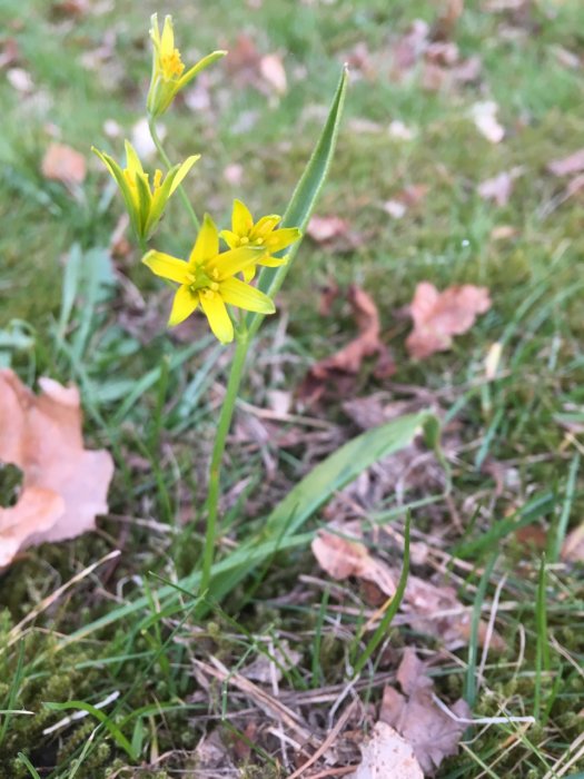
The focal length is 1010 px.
In this photo, of the green stem at column 218, row 456 and the green leaf at column 286, row 515, the one closer to the camera is the green stem.
The segment joining the green leaf at column 286, row 515 and the flower cluster at column 205, row 256 has a length of 4 inches.
The spot at column 544, row 385 is at a depth of 15 inches.
From the lens, the flower cluster is about 9 inches away.
The camera's distance to the spot at column 319, row 164 comes out to 10 inches.
From the viewpoint of this photo, the spot at column 348, row 583 is 12 inches away.
The vector from the green stem at column 218, row 456 to the spot at column 348, row 583 has a length of 3 inches.
From where the picture was taken, the spot at column 564, row 590 is about 12 inches away.
